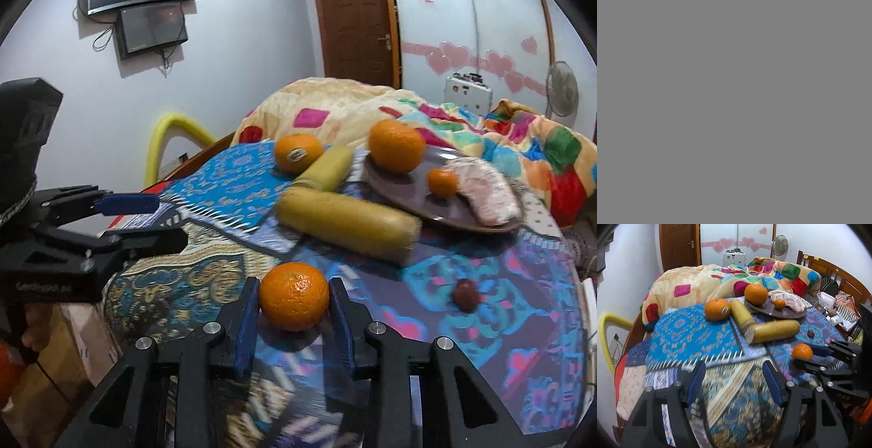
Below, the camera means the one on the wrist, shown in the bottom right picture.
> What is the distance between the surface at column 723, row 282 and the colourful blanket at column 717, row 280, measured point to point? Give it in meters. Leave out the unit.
0.080
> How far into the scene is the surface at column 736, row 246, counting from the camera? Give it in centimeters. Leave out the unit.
151.1
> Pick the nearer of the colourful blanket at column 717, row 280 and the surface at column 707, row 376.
surface at column 707, row 376
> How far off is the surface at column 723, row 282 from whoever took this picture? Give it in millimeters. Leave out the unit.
492
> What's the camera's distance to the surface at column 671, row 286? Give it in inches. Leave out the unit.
19.2
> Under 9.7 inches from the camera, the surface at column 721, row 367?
Yes.
